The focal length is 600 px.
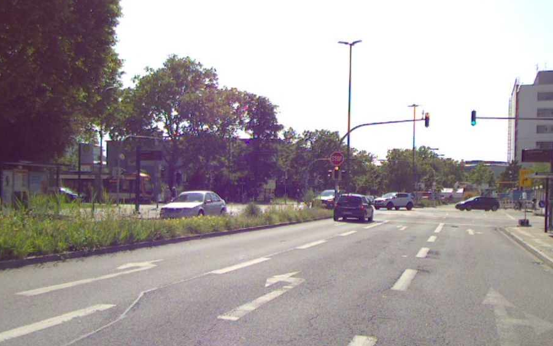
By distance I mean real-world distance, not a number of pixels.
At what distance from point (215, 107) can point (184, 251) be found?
6754cm

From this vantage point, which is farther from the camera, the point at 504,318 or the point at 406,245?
the point at 406,245

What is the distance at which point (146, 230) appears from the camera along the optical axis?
14.5 m

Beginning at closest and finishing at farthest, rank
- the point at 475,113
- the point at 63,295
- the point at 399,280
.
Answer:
the point at 63,295 → the point at 399,280 → the point at 475,113

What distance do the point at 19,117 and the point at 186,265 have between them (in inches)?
1213

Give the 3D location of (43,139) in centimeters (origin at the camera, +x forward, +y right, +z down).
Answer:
(3757, -1477, -204)

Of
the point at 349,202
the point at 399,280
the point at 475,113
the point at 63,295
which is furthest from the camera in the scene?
the point at 475,113

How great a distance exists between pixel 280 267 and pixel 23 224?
4.69 m

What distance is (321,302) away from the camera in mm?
7719

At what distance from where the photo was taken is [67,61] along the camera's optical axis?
33700 millimetres

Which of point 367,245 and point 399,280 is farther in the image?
point 367,245

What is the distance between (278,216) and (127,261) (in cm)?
1550

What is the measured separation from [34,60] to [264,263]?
2699 centimetres

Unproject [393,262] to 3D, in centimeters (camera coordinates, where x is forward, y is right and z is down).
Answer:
(1294, 247, 182)

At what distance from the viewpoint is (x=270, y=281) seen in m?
9.31

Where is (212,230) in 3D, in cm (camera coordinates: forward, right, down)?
(1831, -198, 168)

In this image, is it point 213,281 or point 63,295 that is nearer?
point 63,295

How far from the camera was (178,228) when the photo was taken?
16525 millimetres

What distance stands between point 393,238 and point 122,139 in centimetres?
6385

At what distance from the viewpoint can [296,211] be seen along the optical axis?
28655mm

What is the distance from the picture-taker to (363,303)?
7960 mm

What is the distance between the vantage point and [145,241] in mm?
14321

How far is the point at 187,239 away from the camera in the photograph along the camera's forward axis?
15423 mm
